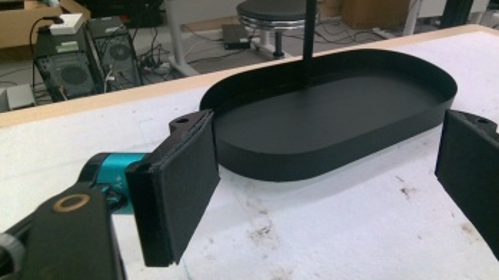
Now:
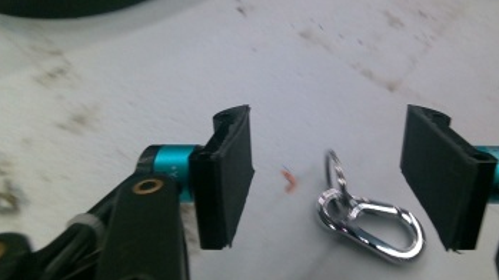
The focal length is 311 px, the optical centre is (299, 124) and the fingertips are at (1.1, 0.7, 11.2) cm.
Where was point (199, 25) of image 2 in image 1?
[369, 202]
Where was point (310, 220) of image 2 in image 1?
out of view
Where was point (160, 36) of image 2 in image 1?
[339, 209]
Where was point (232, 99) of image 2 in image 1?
out of view
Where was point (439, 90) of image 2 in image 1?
out of view
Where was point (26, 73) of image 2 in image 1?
[244, 228]
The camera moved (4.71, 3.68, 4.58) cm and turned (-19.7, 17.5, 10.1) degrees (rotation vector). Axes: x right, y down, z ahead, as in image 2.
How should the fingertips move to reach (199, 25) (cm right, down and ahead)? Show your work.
In image 1: (369, 202)
Lens distortion: small
Without the rotation = (369, 202) rotated by (19.7, -17.5, -10.1) degrees = (275, 88)
Shift in x = 275 - 199 = 76 px
Pixels from centre = 275 - 299 = -24 px
Depth = (focal length * move right - pixels from centre * move ahead) / shift = (311 * 4.71 - (-24) * 4.58) / 76 = (1464.81 - (-109.92)) / 76 = 1574.73 / 76 = 20.7 cm
Right of the camera = (x - centre x) * depth / focal length = (199 - 299) * 20.7 / 311 = -6.7 cm
Down from the camera = (y - centre y) * depth / focal length = (25 - 124) * 20.7 / 311 = -6.6 cm
Offset = (right, down, depth) - fingertips = (-6.7, -6.6, 20.7) - (1.1, 0.7, 11.2) = (-7.8, -7.3, 9.5) cm
Would the fingertips close on that exact spot? no
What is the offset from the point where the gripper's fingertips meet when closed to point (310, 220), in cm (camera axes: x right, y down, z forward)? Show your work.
In image 1: out of view, so can't triangulate
Estimated depth ~ 13.7 cm
Right of the camera = (x - centre x) * depth / focal length = (310 - 299) * 13.7 / 311 = 0.5 cm
Down from the camera = (y - centre y) * depth / focal length = (220 - 124) * 13.7 / 311 = 4.2 cm
Offset = (right, down, depth) - fingertips = (0.5, 4.2, 13.7) - (1.1, 0.7, 11.2) = (-0.6, 3.5, 2.5) cm
Would the fingertips close on that exact spot? no
